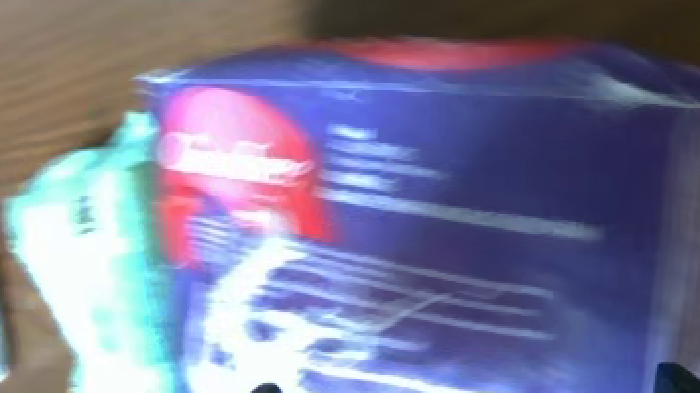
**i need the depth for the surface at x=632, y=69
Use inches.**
3.7 in

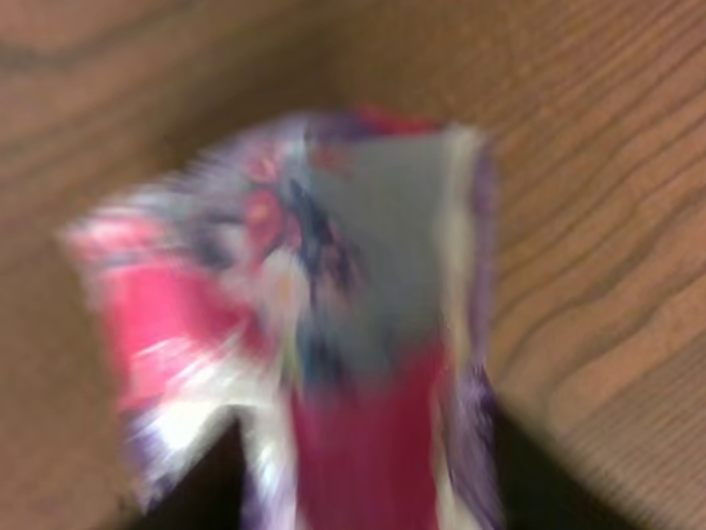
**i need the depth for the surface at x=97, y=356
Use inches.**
8.5 in

